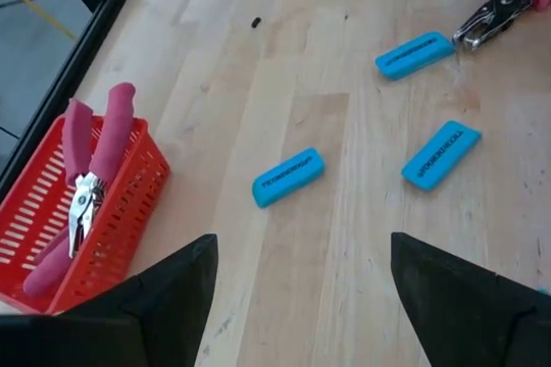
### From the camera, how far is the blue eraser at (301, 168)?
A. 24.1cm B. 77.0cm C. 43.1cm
A

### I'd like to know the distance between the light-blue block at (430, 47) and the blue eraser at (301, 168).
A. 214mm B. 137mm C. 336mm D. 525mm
B

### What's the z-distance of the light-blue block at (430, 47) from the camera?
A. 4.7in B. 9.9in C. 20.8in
B

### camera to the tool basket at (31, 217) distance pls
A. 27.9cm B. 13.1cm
A

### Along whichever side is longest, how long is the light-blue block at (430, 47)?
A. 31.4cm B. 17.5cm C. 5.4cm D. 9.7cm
C

